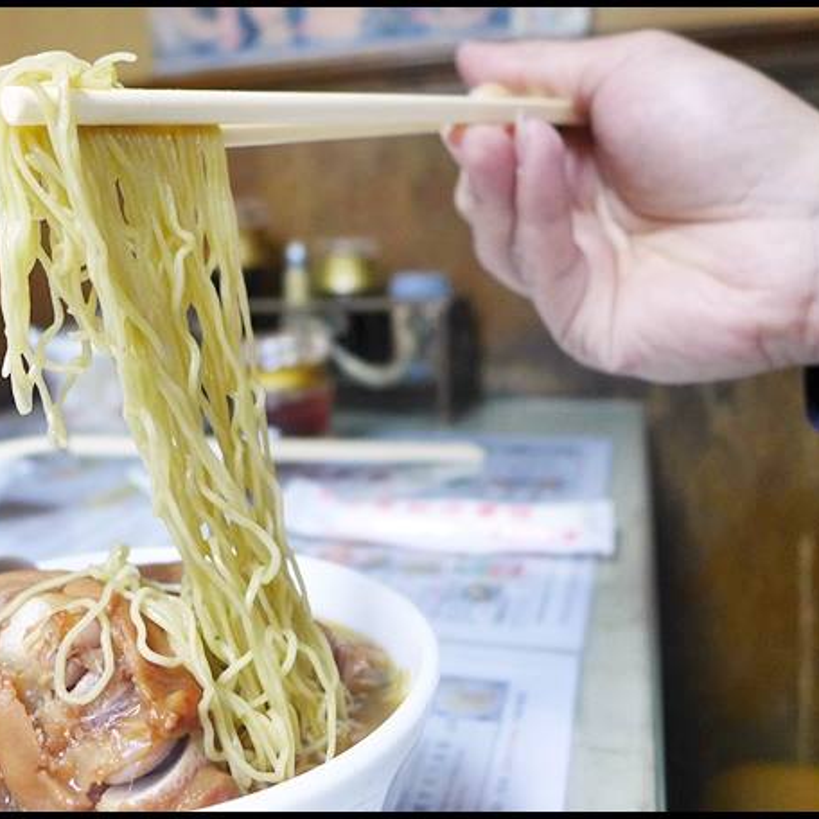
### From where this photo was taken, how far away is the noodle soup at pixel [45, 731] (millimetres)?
316mm

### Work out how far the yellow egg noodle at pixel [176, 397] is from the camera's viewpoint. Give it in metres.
0.350m

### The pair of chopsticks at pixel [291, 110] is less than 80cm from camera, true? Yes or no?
Yes

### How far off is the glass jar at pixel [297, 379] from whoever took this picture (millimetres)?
814mm

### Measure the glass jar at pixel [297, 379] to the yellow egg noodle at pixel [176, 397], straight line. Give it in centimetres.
46.5cm

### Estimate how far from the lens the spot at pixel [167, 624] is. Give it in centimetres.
33.9cm

